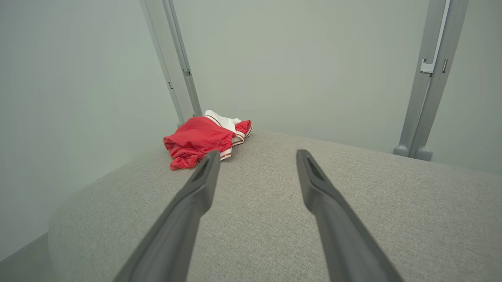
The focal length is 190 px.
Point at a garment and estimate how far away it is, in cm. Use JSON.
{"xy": [211, 132], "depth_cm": 41.2}
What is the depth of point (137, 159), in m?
0.500
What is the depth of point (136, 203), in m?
0.343
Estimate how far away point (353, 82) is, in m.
0.593
